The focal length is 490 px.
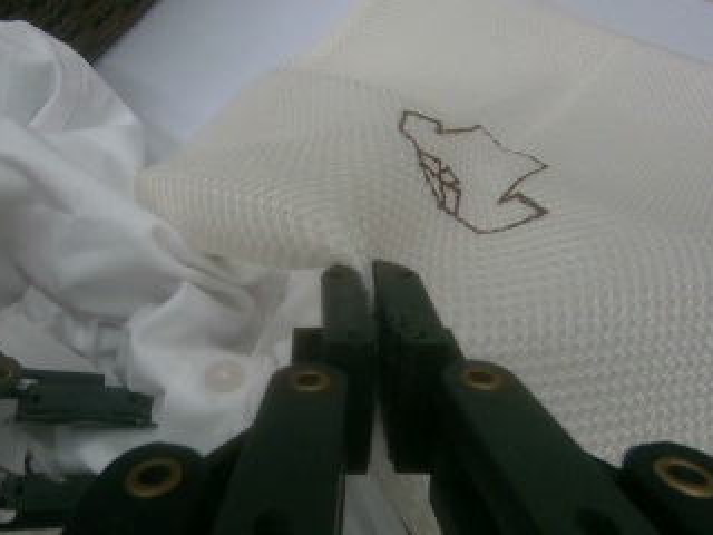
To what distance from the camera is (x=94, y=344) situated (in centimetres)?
17.9

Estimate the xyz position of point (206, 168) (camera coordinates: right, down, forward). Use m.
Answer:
(-0.048, -0.032, 0.151)

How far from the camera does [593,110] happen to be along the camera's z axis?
0.254m

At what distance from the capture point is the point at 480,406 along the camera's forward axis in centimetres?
6.4

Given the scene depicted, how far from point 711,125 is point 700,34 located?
0.078 metres

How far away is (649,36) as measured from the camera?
11.34 inches

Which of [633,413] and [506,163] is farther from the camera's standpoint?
[506,163]

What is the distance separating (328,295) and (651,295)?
12.5 centimetres

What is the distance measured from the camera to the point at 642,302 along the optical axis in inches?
6.43

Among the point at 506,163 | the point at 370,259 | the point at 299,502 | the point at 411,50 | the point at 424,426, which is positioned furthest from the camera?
the point at 411,50

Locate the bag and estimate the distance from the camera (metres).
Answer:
(272, 212), 0.124 metres

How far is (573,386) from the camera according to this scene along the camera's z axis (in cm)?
15.1

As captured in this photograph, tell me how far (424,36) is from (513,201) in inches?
5.06

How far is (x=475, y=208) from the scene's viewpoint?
193 mm

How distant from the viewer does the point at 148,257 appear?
156mm

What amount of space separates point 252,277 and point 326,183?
1.66 inches

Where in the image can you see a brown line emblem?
[473, 174]

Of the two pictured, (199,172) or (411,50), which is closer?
(199,172)

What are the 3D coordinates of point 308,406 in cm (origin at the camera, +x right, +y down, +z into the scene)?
(-0.6, 1.8, 6.4)
